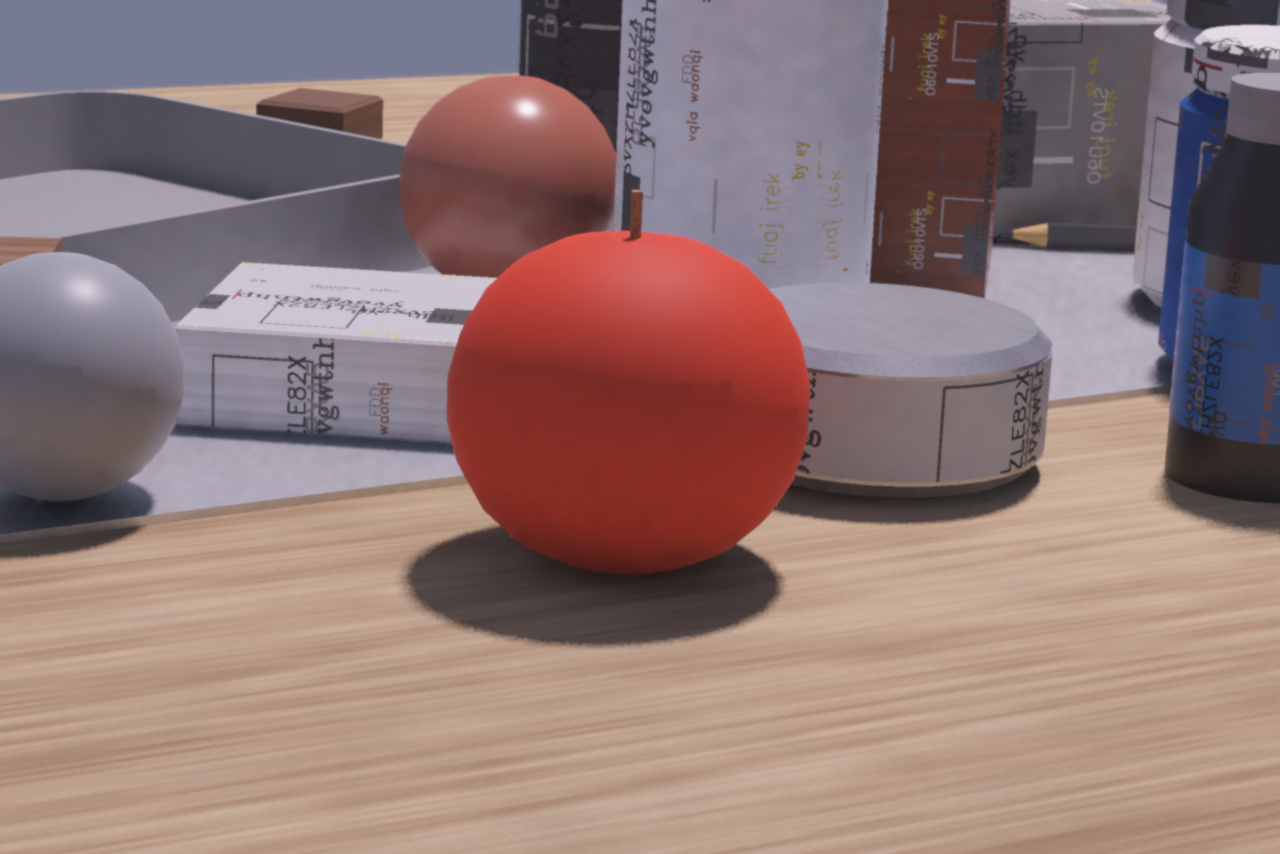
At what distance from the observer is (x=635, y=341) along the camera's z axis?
0.611 meters

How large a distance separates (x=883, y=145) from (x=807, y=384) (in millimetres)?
254

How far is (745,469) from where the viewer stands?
0.621 m

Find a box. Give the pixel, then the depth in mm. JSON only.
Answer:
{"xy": [325, 352], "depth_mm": 731}

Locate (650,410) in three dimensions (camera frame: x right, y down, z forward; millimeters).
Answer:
(2, -3, 610)

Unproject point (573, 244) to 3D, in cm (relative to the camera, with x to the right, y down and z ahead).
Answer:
(-1.4, -4.0, 63.7)

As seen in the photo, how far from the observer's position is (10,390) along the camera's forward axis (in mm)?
645

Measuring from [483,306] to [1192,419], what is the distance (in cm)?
19.6

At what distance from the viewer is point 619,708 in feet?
1.874

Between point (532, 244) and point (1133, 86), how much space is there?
0.251 meters

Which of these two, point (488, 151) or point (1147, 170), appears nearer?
point (488, 151)

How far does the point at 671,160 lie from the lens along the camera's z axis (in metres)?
0.808

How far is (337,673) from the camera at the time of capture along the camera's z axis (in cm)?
58.3

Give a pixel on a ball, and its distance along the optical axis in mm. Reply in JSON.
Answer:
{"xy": [504, 175], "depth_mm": 850}

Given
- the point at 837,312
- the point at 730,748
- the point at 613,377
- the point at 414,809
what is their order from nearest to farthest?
the point at 414,809 → the point at 730,748 → the point at 613,377 → the point at 837,312

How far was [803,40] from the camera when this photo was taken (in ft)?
2.604

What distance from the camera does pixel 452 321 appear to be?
748mm

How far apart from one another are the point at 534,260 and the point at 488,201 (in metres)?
0.219

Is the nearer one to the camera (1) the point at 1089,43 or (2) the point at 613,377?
(2) the point at 613,377
